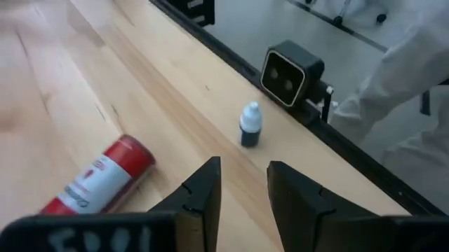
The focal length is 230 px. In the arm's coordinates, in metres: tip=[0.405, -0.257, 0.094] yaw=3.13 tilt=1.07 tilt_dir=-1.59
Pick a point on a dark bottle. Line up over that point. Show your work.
Dark bottle: at (249, 126)
Spot straight below the gripper: (239, 222)
Error right in the picture ≈ 0.009 m
Error up in the picture ≈ 0.061 m
Picture right, in the arm's axes = (cos(yaw), sin(yaw)) = (cos(3.13), sin(3.13)) = (-1.000, 0.012)
Picture up, in the arm's axes = (-sin(yaw), cos(yaw)) = (-0.012, -1.000)
Move = error right * picture right + error up * picture up = 0.009 * (-1.000, 0.012) + 0.061 * (-0.012, -1.000) = (-0.010, -0.061) m
Goal = tip + move = (0.405, -0.257) + (-0.010, -0.061) = (0.395, -0.318) m
Length of the move = sqrt((-0.010)^2 + (-0.061)^2) = 0.062 m
Lined up to begin with (within 0.02 m)? 0.062 >= 0.02, so no
